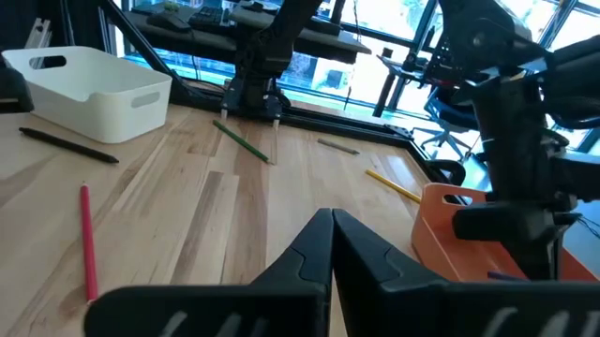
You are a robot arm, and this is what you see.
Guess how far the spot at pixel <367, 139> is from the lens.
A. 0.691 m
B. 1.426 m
A

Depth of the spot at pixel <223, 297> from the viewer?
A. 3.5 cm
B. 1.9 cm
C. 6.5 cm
A

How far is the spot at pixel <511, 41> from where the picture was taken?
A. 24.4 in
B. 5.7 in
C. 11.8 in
C

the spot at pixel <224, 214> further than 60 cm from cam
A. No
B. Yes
A

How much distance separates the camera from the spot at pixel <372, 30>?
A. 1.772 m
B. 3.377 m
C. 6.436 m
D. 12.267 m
B

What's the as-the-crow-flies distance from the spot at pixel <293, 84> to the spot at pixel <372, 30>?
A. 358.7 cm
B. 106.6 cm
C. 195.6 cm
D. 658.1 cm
B

